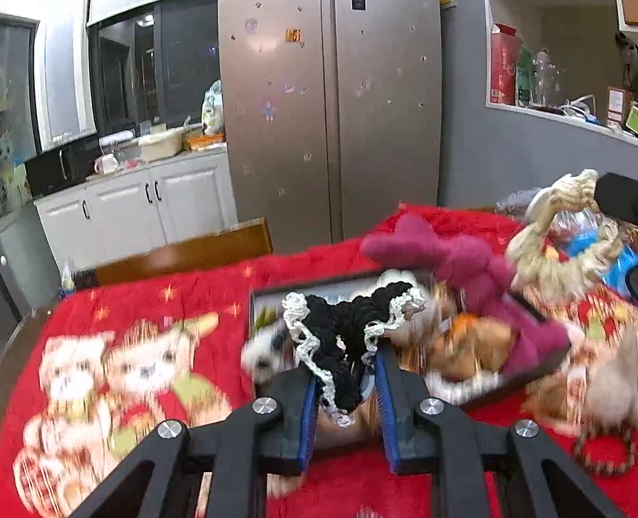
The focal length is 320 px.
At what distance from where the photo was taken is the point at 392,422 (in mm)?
76

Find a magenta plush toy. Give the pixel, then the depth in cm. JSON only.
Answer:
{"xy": [461, 271], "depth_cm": 31.7}

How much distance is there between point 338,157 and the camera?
122.5 cm

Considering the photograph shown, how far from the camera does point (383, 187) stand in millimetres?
1309

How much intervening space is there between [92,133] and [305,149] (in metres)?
1.457

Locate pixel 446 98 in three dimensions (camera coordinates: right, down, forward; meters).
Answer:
(0.557, -0.725, 1.189)

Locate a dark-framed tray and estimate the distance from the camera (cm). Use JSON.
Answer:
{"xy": [532, 372], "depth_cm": 23.0}

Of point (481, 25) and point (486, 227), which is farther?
point (481, 25)

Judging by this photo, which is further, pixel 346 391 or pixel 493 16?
pixel 493 16

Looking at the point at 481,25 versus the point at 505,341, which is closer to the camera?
the point at 505,341

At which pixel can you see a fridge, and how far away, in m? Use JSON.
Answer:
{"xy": [333, 88], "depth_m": 1.079}

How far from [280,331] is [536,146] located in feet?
3.224

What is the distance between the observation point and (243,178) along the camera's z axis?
3.927 ft

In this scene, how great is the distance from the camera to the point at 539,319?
0.950ft

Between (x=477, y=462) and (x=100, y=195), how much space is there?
1.922 metres

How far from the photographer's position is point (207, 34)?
152.0 cm

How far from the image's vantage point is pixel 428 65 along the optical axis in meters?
1.072

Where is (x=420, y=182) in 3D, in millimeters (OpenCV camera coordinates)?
(449, -344, 1327)

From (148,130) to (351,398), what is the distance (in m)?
2.100

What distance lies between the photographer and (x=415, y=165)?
1285mm

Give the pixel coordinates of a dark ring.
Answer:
[604, 456]
